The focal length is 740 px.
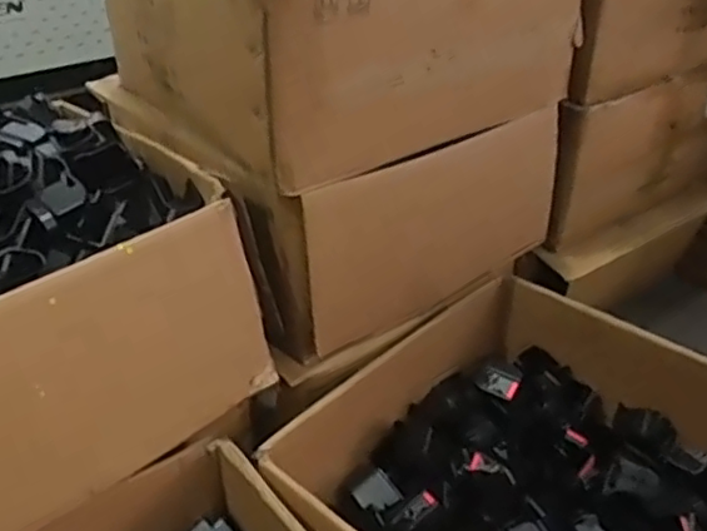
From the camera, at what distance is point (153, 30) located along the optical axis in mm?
1013

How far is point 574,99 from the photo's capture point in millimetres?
1229

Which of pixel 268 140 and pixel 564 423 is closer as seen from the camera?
pixel 268 140

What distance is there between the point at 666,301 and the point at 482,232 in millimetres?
704

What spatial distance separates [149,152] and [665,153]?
1007mm

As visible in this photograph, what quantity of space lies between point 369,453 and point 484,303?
1.080 feet

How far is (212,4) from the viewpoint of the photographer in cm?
85.7

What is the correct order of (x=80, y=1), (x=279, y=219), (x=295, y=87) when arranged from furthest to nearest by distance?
1. (x=80, y=1)
2. (x=279, y=219)
3. (x=295, y=87)

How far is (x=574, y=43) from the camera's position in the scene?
1.17 meters

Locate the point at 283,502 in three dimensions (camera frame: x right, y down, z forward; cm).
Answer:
(-8.4, 28.4, 89.8)

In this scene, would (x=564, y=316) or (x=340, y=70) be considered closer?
(x=340, y=70)

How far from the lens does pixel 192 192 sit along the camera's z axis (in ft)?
3.35

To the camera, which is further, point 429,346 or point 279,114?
point 429,346

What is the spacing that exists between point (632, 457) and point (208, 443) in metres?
0.67

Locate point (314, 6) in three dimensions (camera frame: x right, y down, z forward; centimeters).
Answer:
(-4.3, -28.8, 81.7)

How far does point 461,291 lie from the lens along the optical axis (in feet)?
4.14

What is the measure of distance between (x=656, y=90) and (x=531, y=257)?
0.39 meters

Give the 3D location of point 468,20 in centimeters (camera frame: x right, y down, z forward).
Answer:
(15.4, -32.6, 97.8)

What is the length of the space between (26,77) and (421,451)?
6.188 feet

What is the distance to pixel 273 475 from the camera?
0.93 meters

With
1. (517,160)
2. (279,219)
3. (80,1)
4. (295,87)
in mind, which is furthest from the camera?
(80,1)

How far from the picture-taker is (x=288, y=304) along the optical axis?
3.465 feet

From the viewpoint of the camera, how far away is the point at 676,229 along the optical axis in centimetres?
162.3
